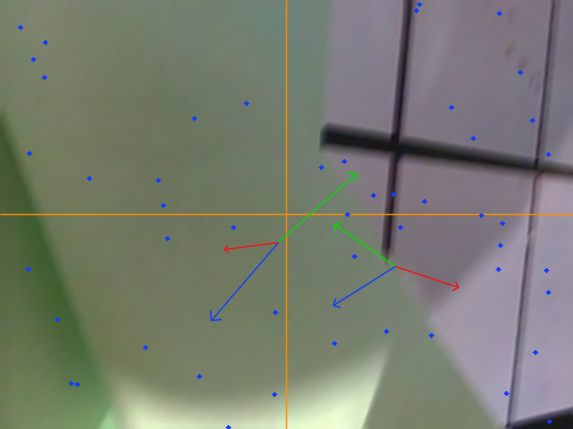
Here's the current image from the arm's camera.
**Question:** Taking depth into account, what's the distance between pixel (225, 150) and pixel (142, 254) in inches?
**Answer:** 0.6 inches

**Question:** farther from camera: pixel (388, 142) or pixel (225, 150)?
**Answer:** pixel (388, 142)

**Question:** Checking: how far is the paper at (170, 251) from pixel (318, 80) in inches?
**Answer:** 2.6 inches

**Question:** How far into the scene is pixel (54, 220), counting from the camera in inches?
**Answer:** 3.1 inches

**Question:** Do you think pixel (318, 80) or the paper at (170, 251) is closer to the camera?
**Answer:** the paper at (170, 251)

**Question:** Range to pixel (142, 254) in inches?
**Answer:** 3.2 inches

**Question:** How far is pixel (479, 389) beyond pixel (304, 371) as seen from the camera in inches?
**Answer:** 5.4 inches

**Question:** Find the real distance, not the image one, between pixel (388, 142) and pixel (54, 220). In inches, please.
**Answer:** 3.8 inches

